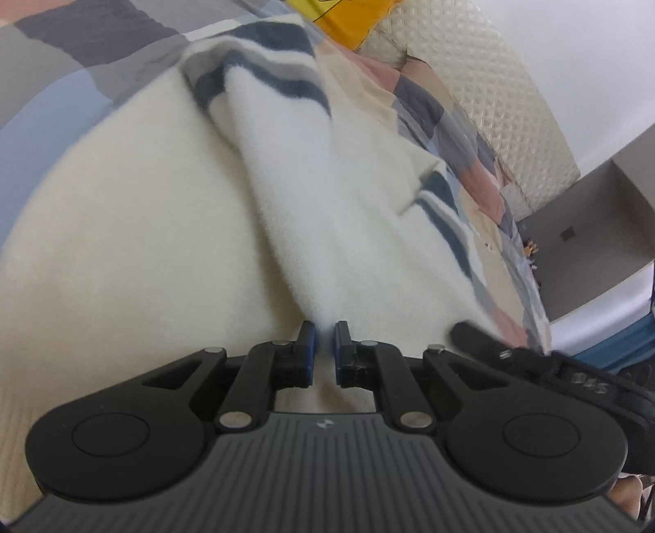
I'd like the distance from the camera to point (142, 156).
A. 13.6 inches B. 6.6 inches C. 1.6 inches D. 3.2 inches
B
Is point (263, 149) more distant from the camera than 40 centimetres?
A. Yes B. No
B
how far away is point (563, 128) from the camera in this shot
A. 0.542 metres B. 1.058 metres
B
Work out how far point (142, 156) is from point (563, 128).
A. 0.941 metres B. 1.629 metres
B
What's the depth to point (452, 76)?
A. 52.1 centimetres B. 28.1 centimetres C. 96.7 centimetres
C
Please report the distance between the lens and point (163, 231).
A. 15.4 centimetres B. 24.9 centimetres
A
